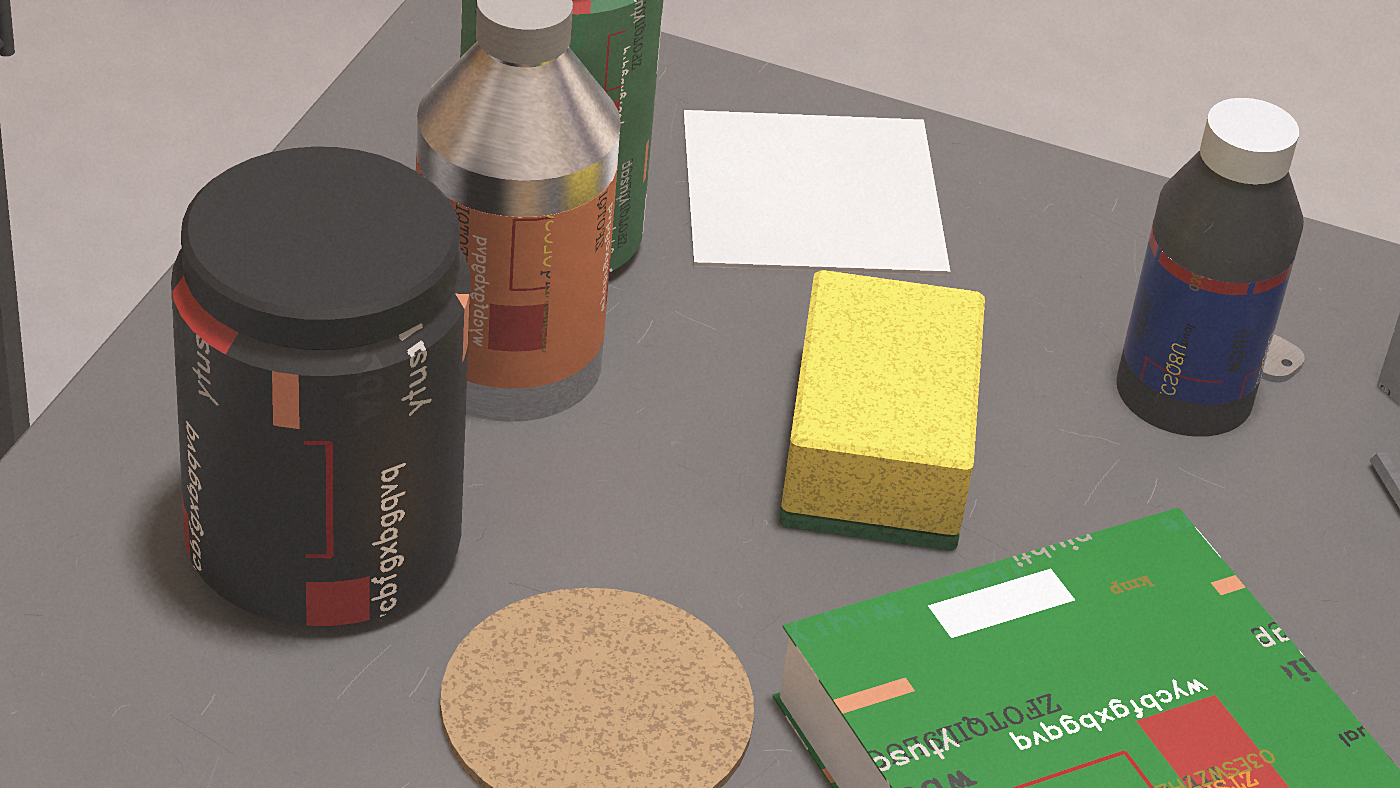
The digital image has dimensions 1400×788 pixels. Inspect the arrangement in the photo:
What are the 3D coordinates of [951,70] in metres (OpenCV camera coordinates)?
(0.236, -0.303, 2.666)

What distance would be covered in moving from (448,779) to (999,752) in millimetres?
163

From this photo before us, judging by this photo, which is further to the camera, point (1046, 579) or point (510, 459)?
point (510, 459)

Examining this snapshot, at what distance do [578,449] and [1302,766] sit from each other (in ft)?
0.872

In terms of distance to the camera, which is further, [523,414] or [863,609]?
[523,414]

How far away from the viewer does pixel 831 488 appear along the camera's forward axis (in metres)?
0.921

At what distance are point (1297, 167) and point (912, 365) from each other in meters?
1.730

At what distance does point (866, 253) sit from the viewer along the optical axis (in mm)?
1046

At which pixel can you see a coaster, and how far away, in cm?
(596, 696), 86.7 cm

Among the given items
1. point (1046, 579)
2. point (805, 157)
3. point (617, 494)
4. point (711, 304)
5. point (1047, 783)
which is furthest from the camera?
point (805, 157)

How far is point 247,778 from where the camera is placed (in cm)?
83.7

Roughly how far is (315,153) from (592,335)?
141 millimetres

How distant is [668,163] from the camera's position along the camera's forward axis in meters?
1.081

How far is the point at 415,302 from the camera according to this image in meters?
0.813

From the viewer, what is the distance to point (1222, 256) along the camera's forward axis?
935mm

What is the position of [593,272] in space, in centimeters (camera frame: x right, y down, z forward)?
(-3.5, -4.0, 93.9)

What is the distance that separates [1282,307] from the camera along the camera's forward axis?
104.5 cm

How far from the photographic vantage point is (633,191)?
1.004 m

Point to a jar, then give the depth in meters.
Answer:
(321, 384), 0.812 meters
